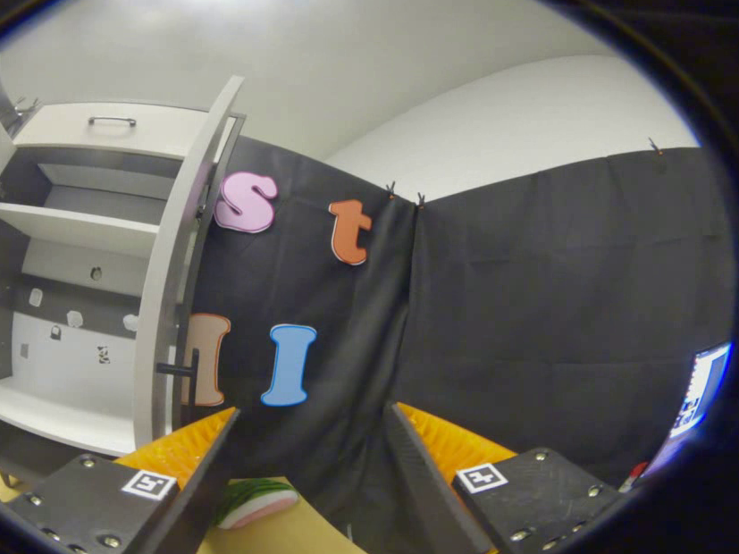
**Need the farther of pixel x=161, y=135 and pixel x=443, y=331 from the camera.**
pixel x=443, y=331

**Pixel x=518, y=383 — depth? (in cm) No need to be exact.**
71cm

**Depth comparison between pixel x=238, y=288 and pixel x=163, y=258: which is farther?**
pixel x=238, y=288

**Let me know the depth of pixel x=325, y=200. (in cm) No need to be exact.**
99cm

**How far off is pixel x=314, y=146 from whoever took this picture? (in cm) No need to be exact.**
232cm

**What is the Euclidean distance between pixel x=443, y=331 and pixel x=163, y=258? (in cm) No need to be exact.**
92cm

